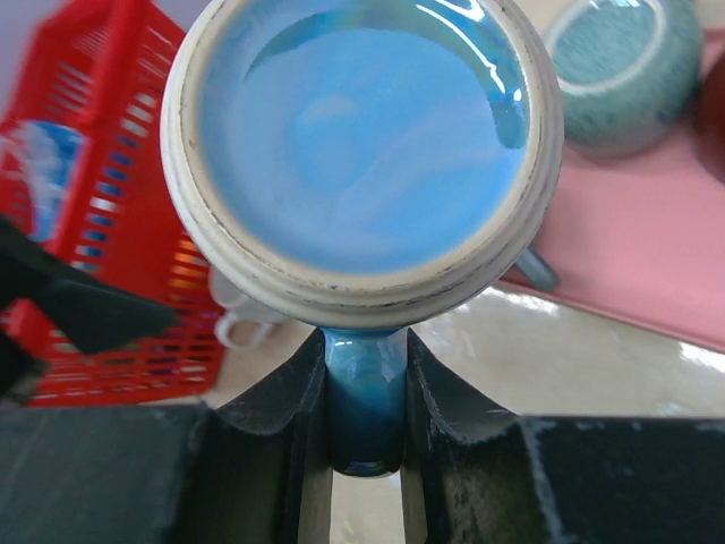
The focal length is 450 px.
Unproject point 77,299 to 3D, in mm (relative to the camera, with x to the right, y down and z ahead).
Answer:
(-173, 12, 259)

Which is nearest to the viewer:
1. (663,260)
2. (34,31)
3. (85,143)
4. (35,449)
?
(35,449)

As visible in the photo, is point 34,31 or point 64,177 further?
point 34,31

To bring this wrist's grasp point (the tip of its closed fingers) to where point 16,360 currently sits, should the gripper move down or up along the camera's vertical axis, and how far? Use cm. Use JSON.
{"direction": "down", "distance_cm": 3.1}

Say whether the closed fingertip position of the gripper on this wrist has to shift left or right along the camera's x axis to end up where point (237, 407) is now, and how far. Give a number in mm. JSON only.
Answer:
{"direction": "left", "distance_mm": 22}

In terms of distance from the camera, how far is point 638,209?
32.9 cm

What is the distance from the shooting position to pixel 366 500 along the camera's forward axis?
1.370 feet

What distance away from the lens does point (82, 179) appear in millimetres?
394

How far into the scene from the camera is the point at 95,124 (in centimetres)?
39.1

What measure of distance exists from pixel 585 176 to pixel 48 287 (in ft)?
1.259

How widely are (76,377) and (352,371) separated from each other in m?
0.449

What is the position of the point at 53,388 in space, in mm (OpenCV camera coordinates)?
(-304, 105, 421)

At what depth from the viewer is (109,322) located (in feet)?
0.881

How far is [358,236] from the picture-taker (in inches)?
3.10

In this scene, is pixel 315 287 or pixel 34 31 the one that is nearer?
pixel 315 287

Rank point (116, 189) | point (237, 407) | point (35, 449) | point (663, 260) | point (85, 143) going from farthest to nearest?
1. point (116, 189)
2. point (85, 143)
3. point (663, 260)
4. point (237, 407)
5. point (35, 449)

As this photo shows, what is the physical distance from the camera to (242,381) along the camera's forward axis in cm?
55.6

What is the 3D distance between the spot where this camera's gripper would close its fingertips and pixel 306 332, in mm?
370

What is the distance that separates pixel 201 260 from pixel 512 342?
36.2 cm

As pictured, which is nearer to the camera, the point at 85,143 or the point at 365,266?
the point at 365,266

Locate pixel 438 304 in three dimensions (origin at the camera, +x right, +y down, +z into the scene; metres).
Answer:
(0.012, 0.005, 0.081)

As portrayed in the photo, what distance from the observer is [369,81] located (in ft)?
0.265

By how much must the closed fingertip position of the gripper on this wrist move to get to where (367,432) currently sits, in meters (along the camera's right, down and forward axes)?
(0.001, 0.017, -0.047)

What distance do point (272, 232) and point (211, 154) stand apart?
0.018 meters

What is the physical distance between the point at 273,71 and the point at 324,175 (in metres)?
0.022

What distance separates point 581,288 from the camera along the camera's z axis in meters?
0.341

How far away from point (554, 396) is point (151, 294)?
1.349 ft
